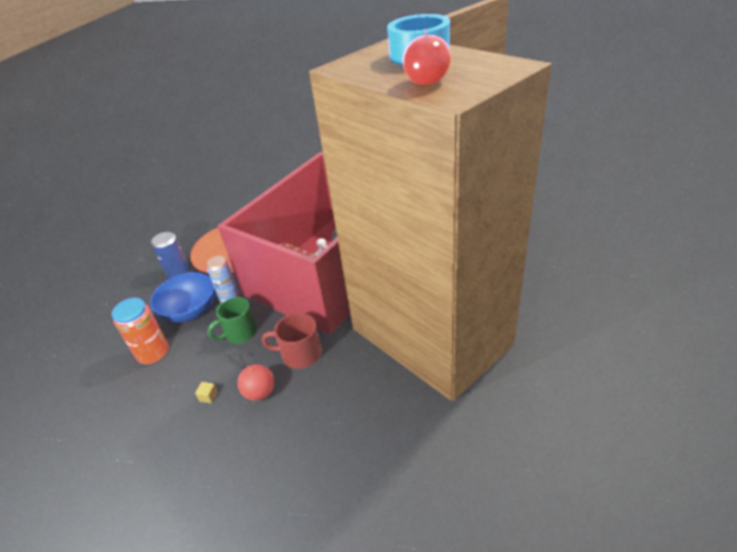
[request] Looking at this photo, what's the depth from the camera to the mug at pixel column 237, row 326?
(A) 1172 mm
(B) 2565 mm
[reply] A
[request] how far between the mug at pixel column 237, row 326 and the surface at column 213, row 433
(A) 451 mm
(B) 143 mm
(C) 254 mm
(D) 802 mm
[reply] C
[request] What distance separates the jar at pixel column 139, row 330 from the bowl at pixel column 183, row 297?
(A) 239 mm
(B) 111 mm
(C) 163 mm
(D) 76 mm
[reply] A
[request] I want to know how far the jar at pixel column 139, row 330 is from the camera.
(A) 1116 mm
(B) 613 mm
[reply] A
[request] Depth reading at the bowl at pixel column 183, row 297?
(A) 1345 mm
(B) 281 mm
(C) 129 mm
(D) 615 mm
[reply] A
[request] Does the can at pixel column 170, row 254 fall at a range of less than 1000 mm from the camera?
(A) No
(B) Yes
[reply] A
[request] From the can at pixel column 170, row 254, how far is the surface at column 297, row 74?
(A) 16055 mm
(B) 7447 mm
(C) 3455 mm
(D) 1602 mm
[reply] D
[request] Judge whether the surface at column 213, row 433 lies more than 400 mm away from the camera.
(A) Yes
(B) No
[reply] A
